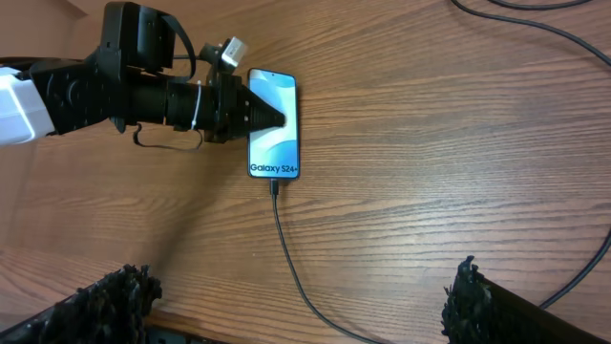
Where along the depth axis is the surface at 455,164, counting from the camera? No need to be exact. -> 37 cm
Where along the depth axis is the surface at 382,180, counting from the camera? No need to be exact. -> 40 cm
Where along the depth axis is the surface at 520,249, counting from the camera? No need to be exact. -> 32 cm
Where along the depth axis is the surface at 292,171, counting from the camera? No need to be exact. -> 44 cm
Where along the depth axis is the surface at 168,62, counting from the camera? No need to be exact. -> 35 cm
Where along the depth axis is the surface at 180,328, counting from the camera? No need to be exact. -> 47 cm
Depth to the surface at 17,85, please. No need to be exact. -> 25 cm
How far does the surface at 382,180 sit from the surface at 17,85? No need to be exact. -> 37 cm
